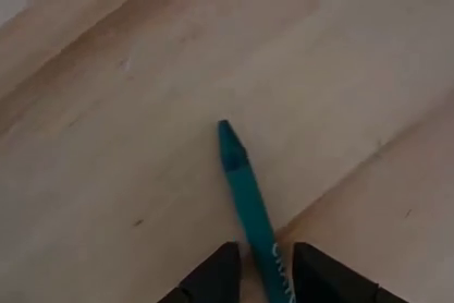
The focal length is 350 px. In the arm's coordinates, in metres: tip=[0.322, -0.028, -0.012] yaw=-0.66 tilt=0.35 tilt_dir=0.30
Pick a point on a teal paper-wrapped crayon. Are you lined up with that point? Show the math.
Teal paper-wrapped crayon: pixel (261, 245)
Going straight down, the gripper lands at: (270, 260)
Error right in the picture ≈ -0.004 m
Error up in the picture ≈ 0.006 m
Picture right, in the arm's axes = (cos(yaw), sin(yaw)) = (cos(-0.66), sin(-0.66)) = (0.790, -0.613)
Picture up, in the arm's axes = (-sin(yaw), cos(yaw)) = (0.613, 0.790)
Move = error right × picture right + error up × picture up = -0.004 × (0.790, -0.613) + 0.006 × (0.613, 0.790) = (0.001, 0.007) m
Target = tip + move = (0.322, -0.028) + (0.001, 0.007) = (0.323, -0.021) m
Length of the move = √(0.001² + 0.007²) = 0.007 m
Lined up (within 0.02 m)? 0.007 < 0.02, so yes
